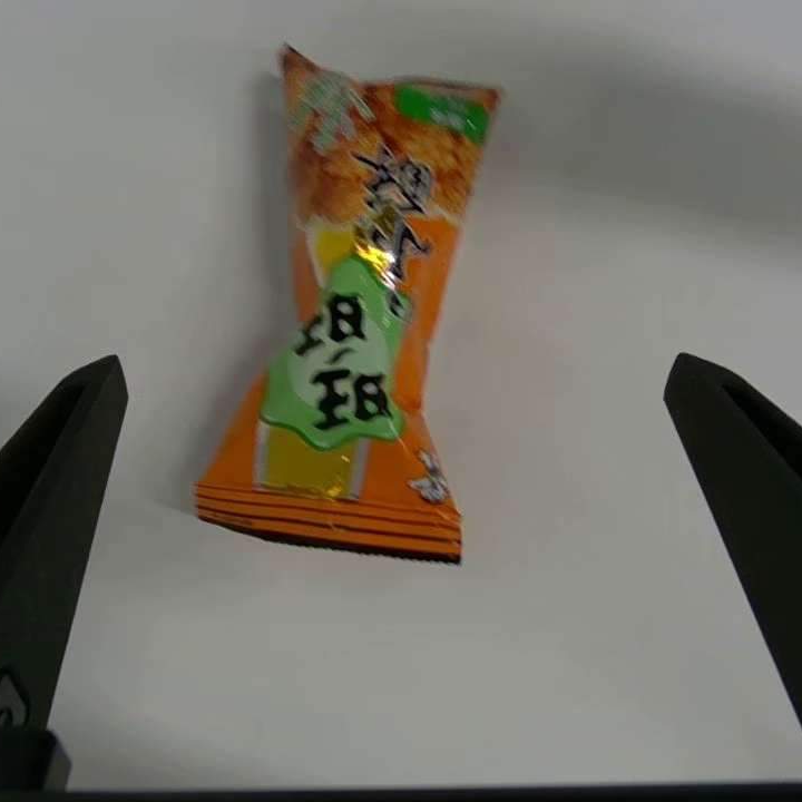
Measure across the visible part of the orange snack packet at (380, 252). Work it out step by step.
True size ≈ 19.5 cm
Endpoints: (323, 544), (414, 79)
Size in the image = √((414 − 323)² + (544 − 79)²) = 474 px
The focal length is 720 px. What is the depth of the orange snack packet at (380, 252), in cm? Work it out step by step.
Distance = focal length × true size / size in the image = 720 × 19.5 / 474 = 29.6 cm
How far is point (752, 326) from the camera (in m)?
0.309
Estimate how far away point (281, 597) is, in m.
0.328
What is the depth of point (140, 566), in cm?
33.8
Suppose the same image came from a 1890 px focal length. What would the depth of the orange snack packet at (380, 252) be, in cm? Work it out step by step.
Distance = focal length × true size / size in the image = 1890 × 19.5 / 474 = 77.8 cm
